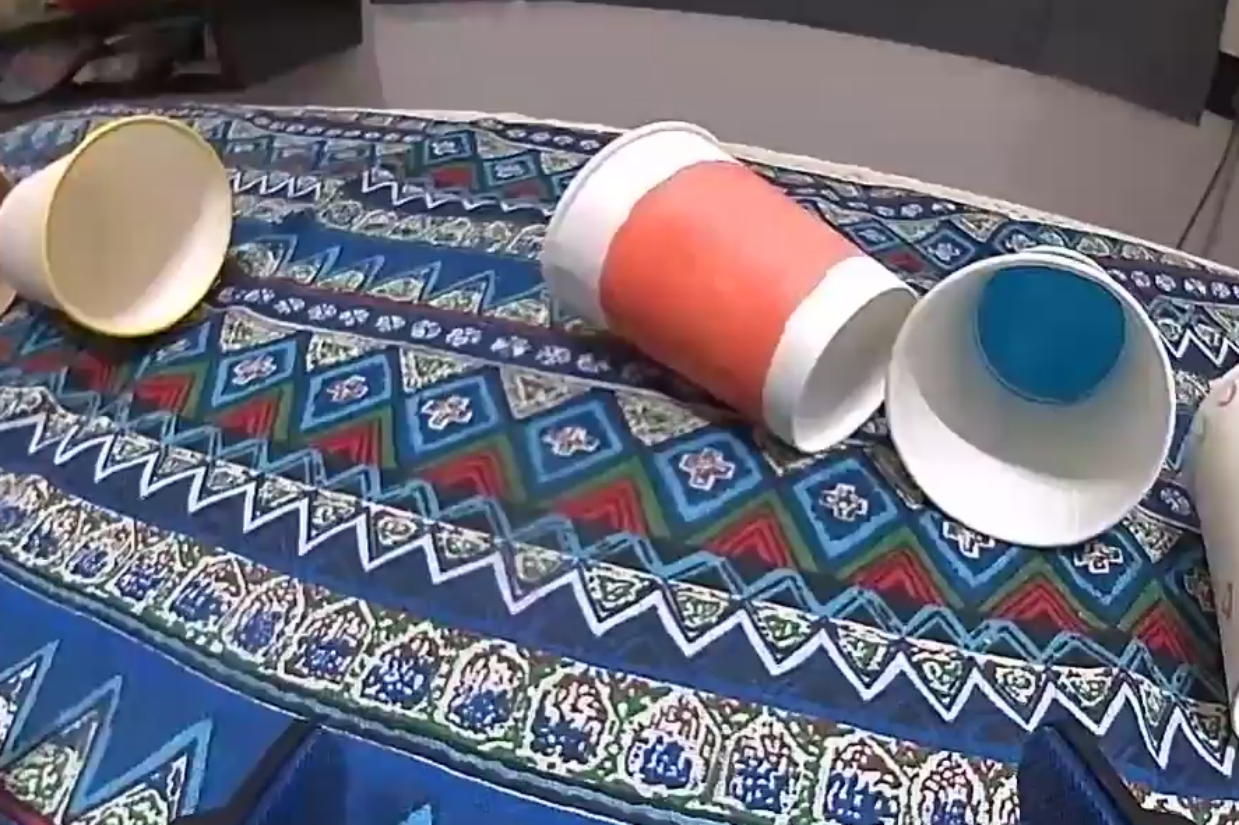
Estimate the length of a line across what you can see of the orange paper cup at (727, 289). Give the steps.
Actual size ≈ 5.7 cm
Edges: (678, 372), (784, 195)
Apparent size = sqrt((784 - 678)^2 + (372 - 195)^2) = 206 px
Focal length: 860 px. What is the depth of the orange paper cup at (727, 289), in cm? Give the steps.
Depth = focal length * actual size / apparent size = 860 * 5.7 / 206 = 23.8 cm
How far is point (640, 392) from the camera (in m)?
0.252
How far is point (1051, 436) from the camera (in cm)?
24.2
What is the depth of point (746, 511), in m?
0.214
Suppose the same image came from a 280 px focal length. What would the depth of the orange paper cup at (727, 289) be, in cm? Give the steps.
Depth = focal length * actual size / apparent size = 280 * 5.7 / 206 = 7.7 cm
